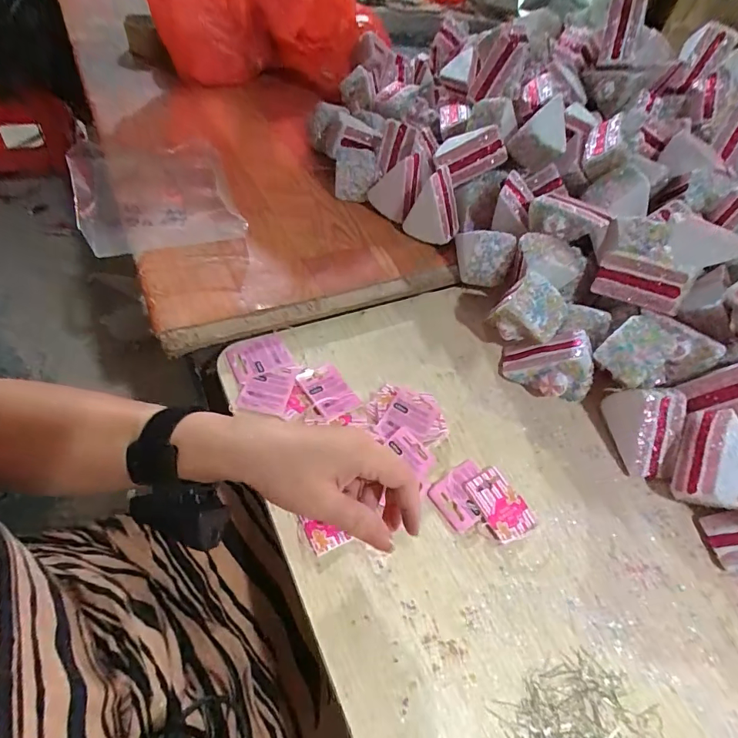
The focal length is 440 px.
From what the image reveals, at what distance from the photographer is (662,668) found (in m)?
0.34

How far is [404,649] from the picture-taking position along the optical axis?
321mm

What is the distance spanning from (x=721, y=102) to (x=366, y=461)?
28.45 inches

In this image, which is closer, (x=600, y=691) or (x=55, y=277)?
(x=600, y=691)

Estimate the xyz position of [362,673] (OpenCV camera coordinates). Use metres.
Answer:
(-0.005, 0.216, 0.309)

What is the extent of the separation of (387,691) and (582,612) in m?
0.17

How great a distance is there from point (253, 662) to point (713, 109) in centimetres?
91.3

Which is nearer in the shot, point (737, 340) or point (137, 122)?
point (737, 340)

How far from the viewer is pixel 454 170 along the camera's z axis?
1.870 feet

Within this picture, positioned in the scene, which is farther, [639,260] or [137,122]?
[137,122]

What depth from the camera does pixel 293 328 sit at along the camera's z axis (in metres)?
0.48

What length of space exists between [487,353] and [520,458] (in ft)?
0.45

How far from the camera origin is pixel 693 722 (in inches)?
12.63

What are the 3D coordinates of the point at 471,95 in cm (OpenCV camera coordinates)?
(15.3, -41.0, 65.1)

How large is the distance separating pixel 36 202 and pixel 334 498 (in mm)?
2155

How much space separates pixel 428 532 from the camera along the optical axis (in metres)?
0.37

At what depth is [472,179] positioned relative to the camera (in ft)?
1.92

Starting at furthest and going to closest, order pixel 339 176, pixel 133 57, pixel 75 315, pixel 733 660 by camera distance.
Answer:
pixel 75 315, pixel 133 57, pixel 339 176, pixel 733 660

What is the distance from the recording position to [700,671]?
34.1 centimetres

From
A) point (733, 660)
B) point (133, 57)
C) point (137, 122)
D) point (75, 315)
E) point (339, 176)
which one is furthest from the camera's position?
point (75, 315)

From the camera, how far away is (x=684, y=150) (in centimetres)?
56.3

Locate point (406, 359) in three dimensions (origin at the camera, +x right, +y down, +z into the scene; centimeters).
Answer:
(4.1, -1.1, 48.1)

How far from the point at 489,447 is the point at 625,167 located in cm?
38.7
